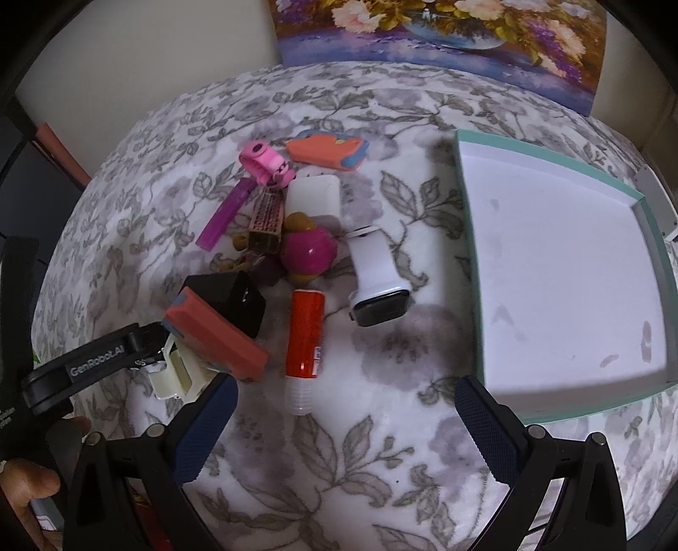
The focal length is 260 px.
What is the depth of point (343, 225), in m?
0.187
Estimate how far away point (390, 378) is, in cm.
15.4
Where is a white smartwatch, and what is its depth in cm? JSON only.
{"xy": [380, 299], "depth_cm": 12.7}
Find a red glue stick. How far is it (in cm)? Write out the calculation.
Pixel: (307, 318)
Edge pixels: (297, 415), (310, 290)
Size in the image = √((310 - 297)² + (415 - 290)²) = 126 px
Real size ≈ 7.5 cm
Depth = focal length · real size / size in the image = 260 · 7.5 / 126 = 15.5 cm
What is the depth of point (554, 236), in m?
0.164
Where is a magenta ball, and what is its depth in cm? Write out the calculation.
Pixel: (309, 253)
Edge pixels: (282, 251), (337, 251)
Size in the image = 337 - 282 = 55 px
Real size ≈ 3.5 cm
Depth = focal length · real size / size in the image = 260 · 3.5 / 55 = 16.5 cm
